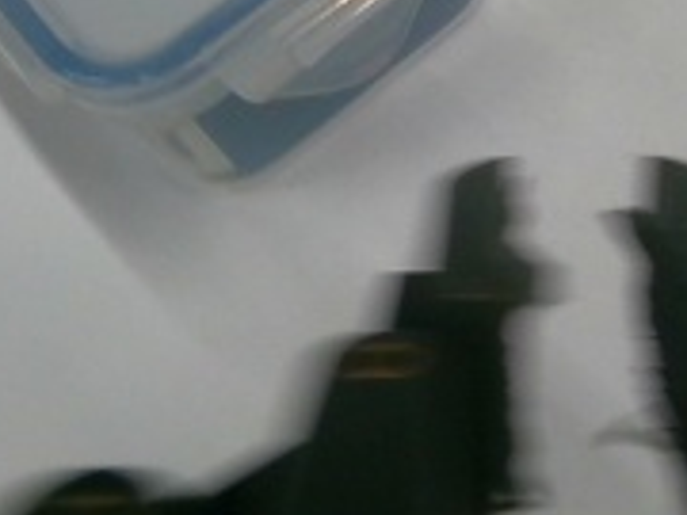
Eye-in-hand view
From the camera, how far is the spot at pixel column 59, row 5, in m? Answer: 0.147
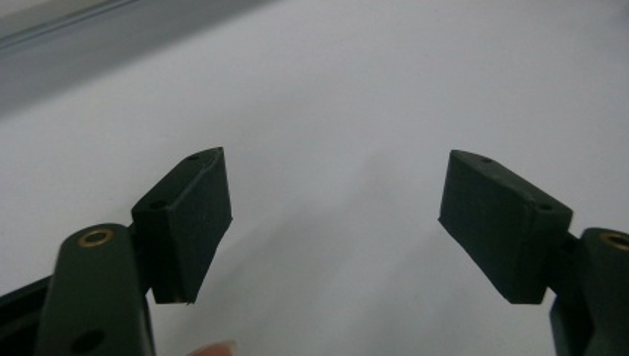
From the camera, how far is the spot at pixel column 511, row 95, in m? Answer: 0.181
